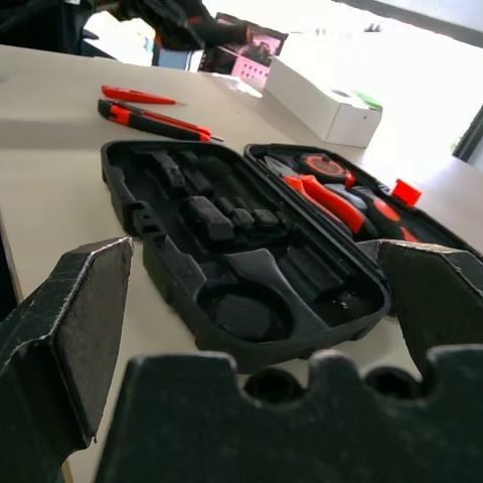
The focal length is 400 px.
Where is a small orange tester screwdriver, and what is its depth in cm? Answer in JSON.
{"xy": [141, 98], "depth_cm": 53.7}
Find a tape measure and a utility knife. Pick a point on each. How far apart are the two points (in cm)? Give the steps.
Tape measure: pixel (322, 167), depth ≈ 44.9 cm
Utility knife: pixel (154, 118), depth ≈ 46.2 cm
Offset in the image plane ≈ 20.1 cm
Depth offset = 46.2 - 44.9 = 1.3 cm
Distance = √(offset in the image plane² + depth offset²) = √(20.1² + 1.3²) = 20.1 cm
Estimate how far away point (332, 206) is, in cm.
37.8
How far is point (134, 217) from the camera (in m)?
0.27
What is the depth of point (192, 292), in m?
0.23
